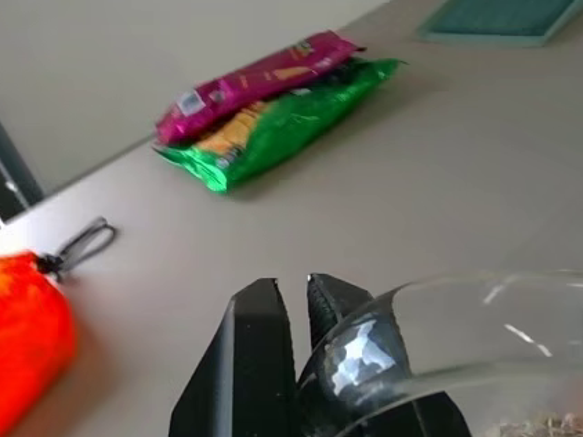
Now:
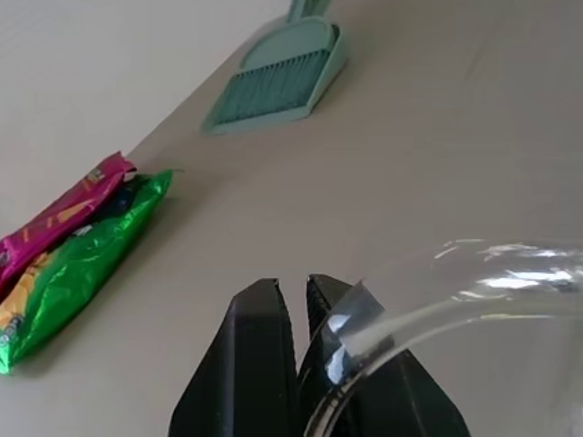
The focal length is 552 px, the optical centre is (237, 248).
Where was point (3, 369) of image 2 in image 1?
[217, 187]
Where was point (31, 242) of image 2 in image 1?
[249, 89]
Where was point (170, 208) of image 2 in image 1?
[379, 96]
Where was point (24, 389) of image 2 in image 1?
[233, 207]
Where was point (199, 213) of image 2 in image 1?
[414, 106]
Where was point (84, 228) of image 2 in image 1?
[302, 90]
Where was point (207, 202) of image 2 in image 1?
[423, 99]
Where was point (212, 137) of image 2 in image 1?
[425, 42]
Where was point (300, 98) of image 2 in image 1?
[535, 28]
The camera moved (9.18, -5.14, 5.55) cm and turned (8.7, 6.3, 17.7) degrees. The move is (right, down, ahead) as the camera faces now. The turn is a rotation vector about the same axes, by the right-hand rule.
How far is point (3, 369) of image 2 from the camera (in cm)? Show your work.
Match in image 1: (217, 187)
Lens distortion: small
With the camera's turn undone = (217, 187) rotated by (-8.7, -6.3, -17.7) degrees = (152, 288)
Parallax in x = 152 - 3 = 149 px
Pixels from centre = 152 - 237 = -85 px
Depth = (focal length × move right - pixels from centre × move ahead) / parallax = (552 × 9.18 - (-85) × 5.55) / 149 = (5067.36 - (-471.75)) / 149 = 5539.11 / 149 = 37.2 cm
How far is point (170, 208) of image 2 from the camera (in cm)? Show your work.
Match in image 1: (379, 96)
Lens distortion: small
With the camera's turn undone = (379, 96) rotated by (-8.7, -6.3, -17.7) degrees = (276, 159)
Parallax in x = 276 - 170 = 106 px
Pixels from centre = 276 - 237 = 39 px
Depth = (focal length × move right - pixels from centre × move ahead) / parallax = (552 × 9.18 - 39 × 5.55) / 106 = (5067.36 - 216.45) / 106 = 4850.91 / 106 = 45.8 cm
